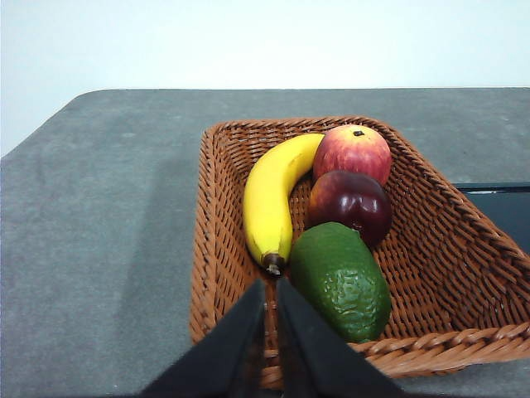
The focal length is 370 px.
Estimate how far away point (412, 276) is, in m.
0.287
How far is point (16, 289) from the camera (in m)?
0.280
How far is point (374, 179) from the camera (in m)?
0.299
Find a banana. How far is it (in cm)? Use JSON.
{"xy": [272, 200], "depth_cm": 29.9}
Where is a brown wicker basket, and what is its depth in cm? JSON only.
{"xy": [217, 249], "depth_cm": 22.5}
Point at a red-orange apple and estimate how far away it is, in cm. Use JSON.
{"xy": [353, 152], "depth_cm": 32.3}
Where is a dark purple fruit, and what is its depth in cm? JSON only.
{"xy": [353, 205], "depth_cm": 27.6}
